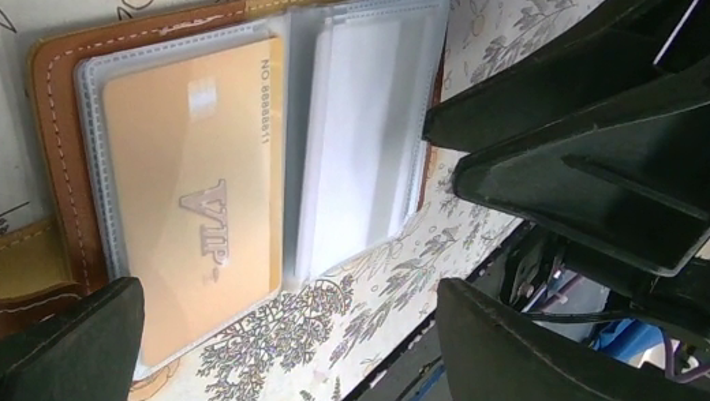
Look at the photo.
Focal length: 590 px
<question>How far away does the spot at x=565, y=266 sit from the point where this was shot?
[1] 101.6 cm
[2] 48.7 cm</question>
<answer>[2]</answer>
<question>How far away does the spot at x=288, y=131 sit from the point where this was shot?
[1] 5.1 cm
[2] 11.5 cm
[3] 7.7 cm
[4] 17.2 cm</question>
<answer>[4]</answer>
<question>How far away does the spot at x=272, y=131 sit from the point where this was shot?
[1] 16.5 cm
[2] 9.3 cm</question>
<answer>[1]</answer>
